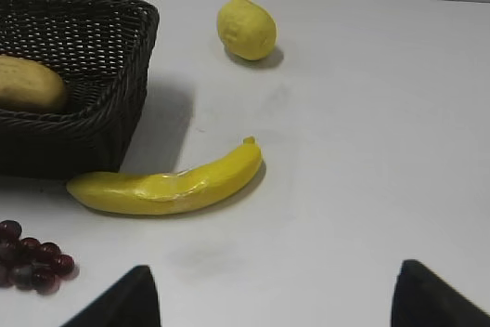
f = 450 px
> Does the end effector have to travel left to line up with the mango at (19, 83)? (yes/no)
Yes
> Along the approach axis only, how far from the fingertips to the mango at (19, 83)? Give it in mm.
About 332mm
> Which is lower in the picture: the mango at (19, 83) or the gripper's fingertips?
The gripper's fingertips
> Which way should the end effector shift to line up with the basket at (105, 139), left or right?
Left
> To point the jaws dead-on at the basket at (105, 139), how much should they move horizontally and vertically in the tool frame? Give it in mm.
Left: 140mm, down: 35mm
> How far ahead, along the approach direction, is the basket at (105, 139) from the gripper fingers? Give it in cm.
About 27.5cm
